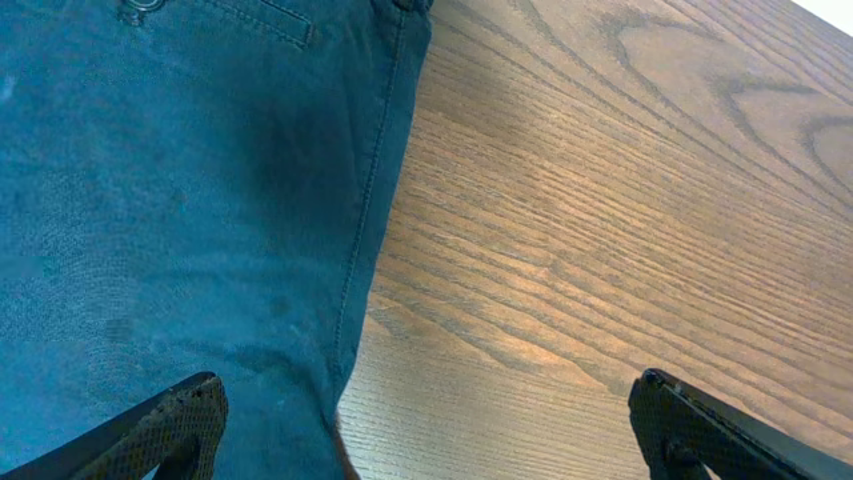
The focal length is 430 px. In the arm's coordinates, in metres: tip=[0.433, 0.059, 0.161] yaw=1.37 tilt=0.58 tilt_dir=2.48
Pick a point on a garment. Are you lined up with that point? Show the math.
Garment: pixel (205, 115)
Going straight down, the gripper lands at: (351, 315)
Error right in the picture ≈ -0.069 m
Error up in the picture ≈ 0.094 m
Picture right, in the arm's axes = (cos(yaw), sin(yaw)) = (cos(1.37), sin(1.37)) = (0.199, 0.980)
Picture up, in the arm's axes = (-sin(yaw), cos(yaw)) = (-0.980, 0.199)
Move = error right × picture right + error up × picture up = -0.069 × (0.199, 0.980) + 0.094 × (-0.980, 0.199) = (-0.106, -0.049) m
New position = tip + move = (0.433, 0.059) + (-0.106, -0.049) = (0.327, 0.010) m
Length of the move = √((-0.106)² + (-0.049)²) = 0.117 m
Lined up (within 0.02 m)? 0.117 ≥ 0.02, so no
